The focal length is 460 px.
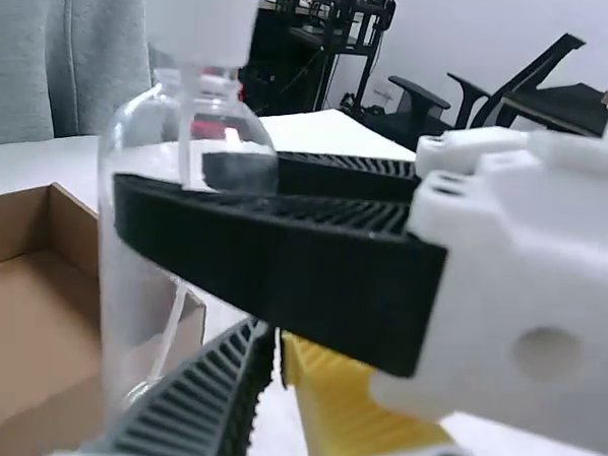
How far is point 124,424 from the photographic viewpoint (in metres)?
0.085

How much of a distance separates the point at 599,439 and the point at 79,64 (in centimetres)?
55.2

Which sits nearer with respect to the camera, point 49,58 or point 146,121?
point 146,121

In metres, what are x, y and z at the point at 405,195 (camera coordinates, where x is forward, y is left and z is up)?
(0.120, -0.027, 0.009)

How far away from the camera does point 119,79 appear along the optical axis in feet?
1.719

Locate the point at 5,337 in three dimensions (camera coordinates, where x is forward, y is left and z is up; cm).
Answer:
(27.4, 17.7, -6.5)

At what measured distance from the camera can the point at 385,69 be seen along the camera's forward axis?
2553 mm

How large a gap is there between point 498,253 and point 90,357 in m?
0.270

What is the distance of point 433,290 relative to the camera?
6.7 centimetres

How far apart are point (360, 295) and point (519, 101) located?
152.7 centimetres

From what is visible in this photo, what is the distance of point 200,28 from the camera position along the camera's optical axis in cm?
10.2

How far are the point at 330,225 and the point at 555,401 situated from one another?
0.042 m

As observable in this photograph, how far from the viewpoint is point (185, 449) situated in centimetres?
8.0

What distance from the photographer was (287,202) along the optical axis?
81 millimetres

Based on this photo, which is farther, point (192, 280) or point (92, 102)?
point (92, 102)

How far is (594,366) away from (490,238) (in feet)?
0.076

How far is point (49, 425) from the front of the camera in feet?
0.770

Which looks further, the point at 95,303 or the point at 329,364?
the point at 95,303

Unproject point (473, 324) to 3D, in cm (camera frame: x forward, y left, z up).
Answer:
(6.7, -2.5, -1.4)

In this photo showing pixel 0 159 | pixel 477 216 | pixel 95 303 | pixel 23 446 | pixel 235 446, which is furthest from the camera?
pixel 0 159

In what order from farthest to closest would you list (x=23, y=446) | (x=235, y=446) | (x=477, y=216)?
(x=23, y=446), (x=235, y=446), (x=477, y=216)

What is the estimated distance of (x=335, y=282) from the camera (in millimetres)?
70

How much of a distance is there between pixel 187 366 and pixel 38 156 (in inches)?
17.00
